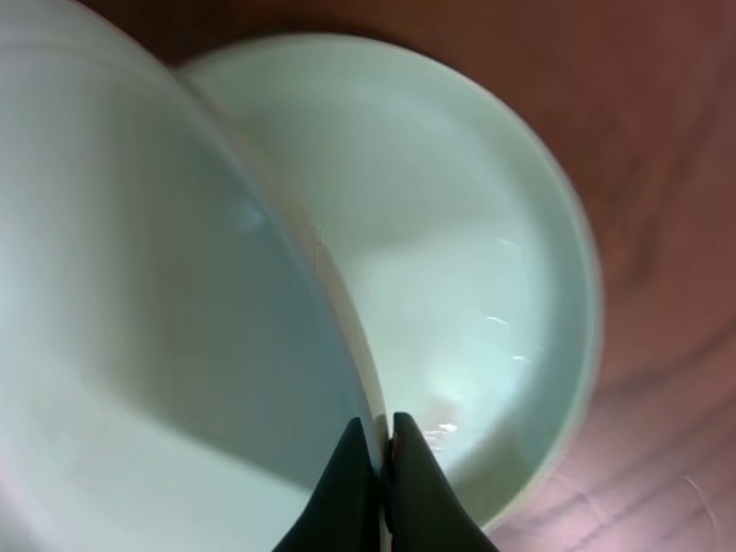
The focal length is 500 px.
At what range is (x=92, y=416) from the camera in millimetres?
134

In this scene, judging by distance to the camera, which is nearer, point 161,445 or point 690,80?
point 161,445

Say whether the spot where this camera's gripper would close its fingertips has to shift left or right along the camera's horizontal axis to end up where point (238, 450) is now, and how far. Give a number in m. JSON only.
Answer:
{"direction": "left", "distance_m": 0.032}

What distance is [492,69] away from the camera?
0.176 meters

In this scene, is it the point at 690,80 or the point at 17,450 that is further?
the point at 690,80

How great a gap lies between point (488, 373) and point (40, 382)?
142 mm

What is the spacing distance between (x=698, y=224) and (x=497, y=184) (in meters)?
0.077

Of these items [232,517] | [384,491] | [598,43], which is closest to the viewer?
[384,491]

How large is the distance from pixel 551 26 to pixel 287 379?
154 mm

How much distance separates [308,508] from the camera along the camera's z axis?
0.062 metres

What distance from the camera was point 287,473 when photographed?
0.392 feet

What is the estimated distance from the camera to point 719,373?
18.5 cm

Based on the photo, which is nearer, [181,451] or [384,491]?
[384,491]

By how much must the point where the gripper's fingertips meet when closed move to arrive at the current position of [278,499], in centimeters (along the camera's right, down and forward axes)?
(-2.2, 2.0, 2.7)

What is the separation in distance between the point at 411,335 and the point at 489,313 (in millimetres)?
29

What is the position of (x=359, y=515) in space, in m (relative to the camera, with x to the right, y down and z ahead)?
(-0.001, 0.029, 0.061)

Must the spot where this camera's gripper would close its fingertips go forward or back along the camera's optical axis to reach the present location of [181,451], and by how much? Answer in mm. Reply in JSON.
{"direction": "forward", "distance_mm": 35}

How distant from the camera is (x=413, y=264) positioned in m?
0.178

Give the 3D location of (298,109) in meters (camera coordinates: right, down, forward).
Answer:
(-0.024, -0.057, 0.170)

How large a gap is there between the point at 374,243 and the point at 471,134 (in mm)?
50

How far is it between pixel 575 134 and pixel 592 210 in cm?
2.8

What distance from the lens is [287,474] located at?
120mm

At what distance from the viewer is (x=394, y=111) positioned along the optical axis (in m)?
0.168

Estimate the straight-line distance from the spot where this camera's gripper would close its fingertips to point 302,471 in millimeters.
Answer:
29

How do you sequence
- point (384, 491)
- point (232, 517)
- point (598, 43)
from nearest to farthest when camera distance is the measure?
1. point (384, 491)
2. point (232, 517)
3. point (598, 43)

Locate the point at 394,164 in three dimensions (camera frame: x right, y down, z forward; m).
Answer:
(0.009, -0.039, 0.172)

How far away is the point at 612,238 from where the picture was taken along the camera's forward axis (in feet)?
0.592
